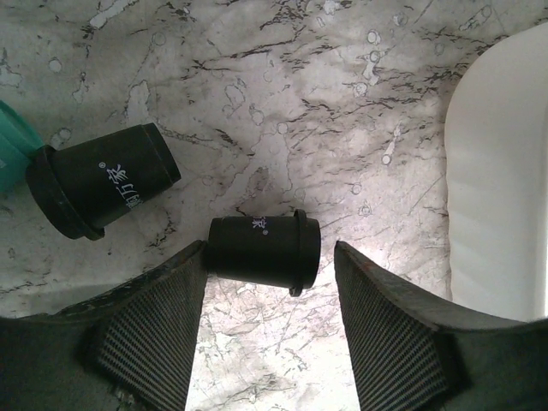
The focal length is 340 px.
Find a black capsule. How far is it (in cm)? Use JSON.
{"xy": [261, 251], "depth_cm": 13.0}
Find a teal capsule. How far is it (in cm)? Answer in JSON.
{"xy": [13, 159], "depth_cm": 10.9}
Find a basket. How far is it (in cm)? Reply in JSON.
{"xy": [497, 188], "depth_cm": 12.8}
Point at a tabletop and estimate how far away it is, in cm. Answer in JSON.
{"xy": [300, 86], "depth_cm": 14.5}
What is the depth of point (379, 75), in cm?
15.1
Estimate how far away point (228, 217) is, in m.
0.14
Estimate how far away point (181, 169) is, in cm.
14.2
